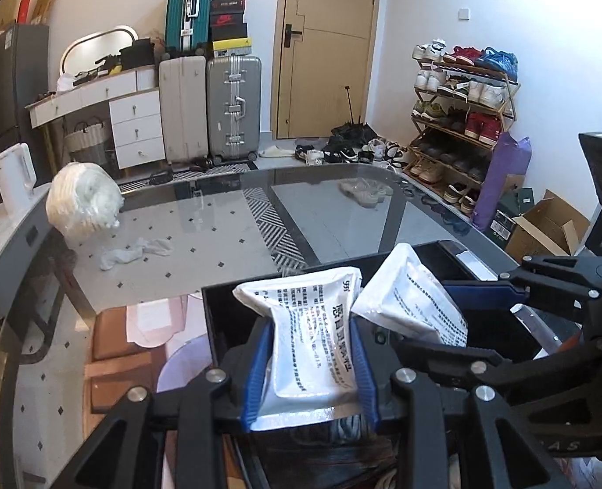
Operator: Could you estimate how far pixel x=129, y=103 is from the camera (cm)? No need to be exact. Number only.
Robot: 127
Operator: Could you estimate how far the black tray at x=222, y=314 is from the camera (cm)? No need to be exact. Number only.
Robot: 15
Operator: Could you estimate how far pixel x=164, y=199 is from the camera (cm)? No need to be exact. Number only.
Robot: 39
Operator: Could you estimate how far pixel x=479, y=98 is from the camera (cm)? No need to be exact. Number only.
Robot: 105
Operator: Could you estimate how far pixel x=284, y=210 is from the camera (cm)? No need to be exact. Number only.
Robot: 38
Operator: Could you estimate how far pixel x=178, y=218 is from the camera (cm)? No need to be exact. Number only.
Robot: 35
